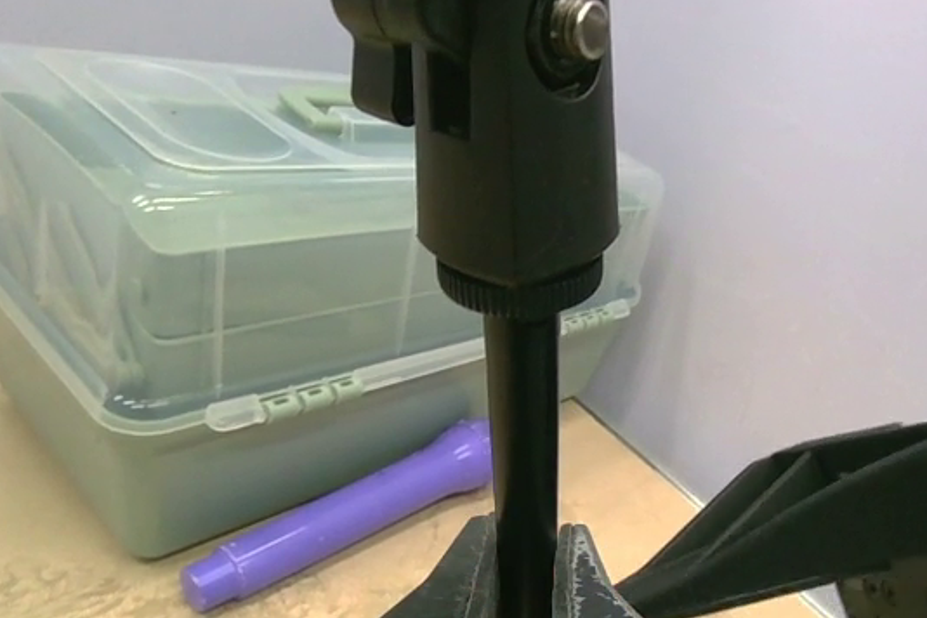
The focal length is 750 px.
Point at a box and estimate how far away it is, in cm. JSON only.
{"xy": [238, 348], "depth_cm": 35.6}
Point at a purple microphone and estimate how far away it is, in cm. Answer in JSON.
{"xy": [257, 558], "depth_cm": 40.0}
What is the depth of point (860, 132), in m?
0.533
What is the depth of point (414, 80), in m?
0.086
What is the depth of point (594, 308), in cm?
58.5
